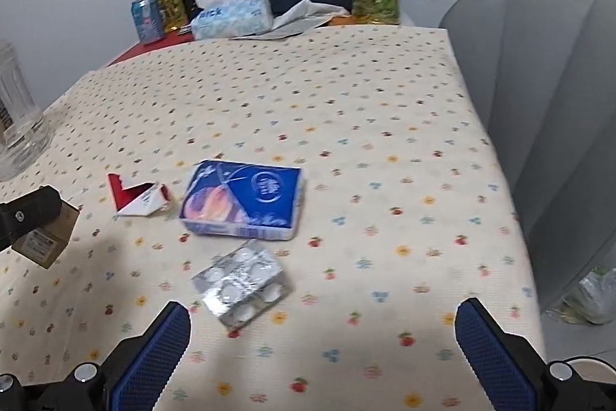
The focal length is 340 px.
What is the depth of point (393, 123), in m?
0.29
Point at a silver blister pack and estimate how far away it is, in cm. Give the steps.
Position in the image: (246, 281)
Edge pixels: (222, 257), (261, 312)
Apparent size = sqrt((261 - 222)^2 + (312 - 257)^2) = 67 px
Actual size ≈ 3.5 cm
Depth = focal length * actual size / apparent size = 340 * 3.5 / 67 = 17.8 cm
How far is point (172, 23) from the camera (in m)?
0.70
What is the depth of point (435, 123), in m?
0.29
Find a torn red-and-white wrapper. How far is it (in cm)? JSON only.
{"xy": [133, 197], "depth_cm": 23.7}
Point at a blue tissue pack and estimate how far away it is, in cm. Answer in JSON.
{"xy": [228, 199], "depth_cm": 20.7}
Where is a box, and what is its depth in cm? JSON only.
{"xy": [45, 244], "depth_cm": 14.7}
